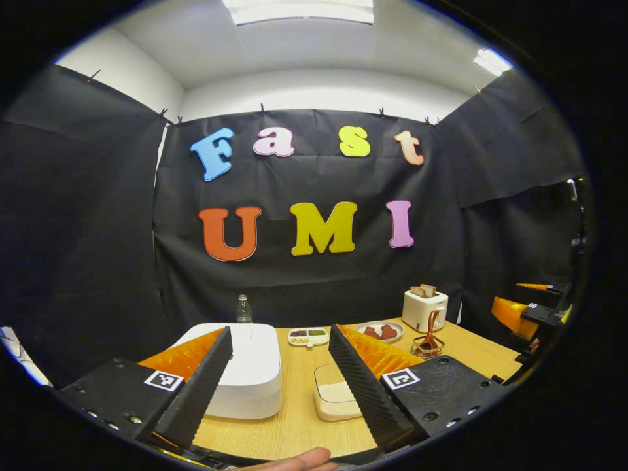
how much farther pixel (330,172) is than pixel (123,330): 48.2 cm
estimated depth of pixel (383,201): 103.8 cm
depth reading for pixel (256,256): 93.3 cm
pixel (252,244) observed depth: 93.6 cm
pixel (329,202) depth estimate: 99.6 cm
